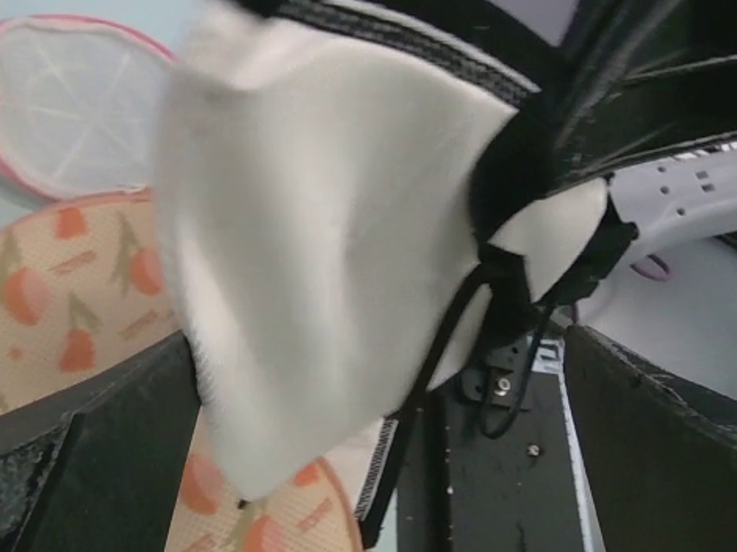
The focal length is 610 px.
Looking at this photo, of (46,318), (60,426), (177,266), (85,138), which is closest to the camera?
(60,426)

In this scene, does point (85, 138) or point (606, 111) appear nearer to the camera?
point (606, 111)

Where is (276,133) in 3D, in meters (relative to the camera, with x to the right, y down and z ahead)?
(-0.018, -0.027, 0.117)

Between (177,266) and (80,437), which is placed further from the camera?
(177,266)

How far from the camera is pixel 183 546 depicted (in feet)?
0.990

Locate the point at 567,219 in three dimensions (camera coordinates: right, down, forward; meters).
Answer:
(0.055, -0.016, 0.168)

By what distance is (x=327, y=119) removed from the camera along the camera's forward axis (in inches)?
4.83

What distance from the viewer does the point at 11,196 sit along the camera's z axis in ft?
1.247

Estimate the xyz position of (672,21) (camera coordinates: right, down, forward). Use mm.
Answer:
(76, -64, 150)

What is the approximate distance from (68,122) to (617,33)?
1.233ft

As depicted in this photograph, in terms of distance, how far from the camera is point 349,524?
34.5 cm

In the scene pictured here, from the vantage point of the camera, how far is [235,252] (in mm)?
133

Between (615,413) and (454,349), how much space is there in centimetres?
7.5

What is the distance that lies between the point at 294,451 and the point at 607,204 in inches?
12.28

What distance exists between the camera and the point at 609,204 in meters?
0.407

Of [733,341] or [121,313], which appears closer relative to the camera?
[121,313]

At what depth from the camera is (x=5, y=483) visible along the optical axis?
74mm

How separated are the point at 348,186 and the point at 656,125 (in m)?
0.095

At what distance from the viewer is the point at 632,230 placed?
1.293 feet

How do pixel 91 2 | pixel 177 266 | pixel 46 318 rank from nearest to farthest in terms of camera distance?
1. pixel 177 266
2. pixel 46 318
3. pixel 91 2

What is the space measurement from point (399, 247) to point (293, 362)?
0.039 metres

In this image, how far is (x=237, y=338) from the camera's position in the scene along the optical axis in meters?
0.145

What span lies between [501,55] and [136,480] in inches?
4.48
